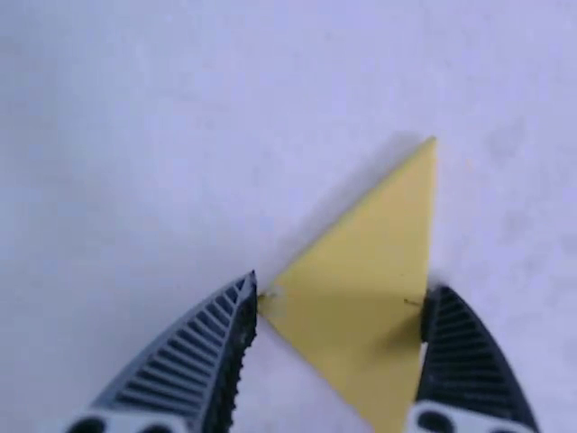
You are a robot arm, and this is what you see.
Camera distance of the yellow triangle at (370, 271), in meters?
0.117m
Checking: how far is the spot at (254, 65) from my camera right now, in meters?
0.116m
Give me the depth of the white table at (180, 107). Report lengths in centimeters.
12.3cm
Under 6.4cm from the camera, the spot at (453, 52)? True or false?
false
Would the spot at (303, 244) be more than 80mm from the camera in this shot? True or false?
true
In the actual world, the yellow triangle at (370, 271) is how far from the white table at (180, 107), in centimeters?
7.4cm
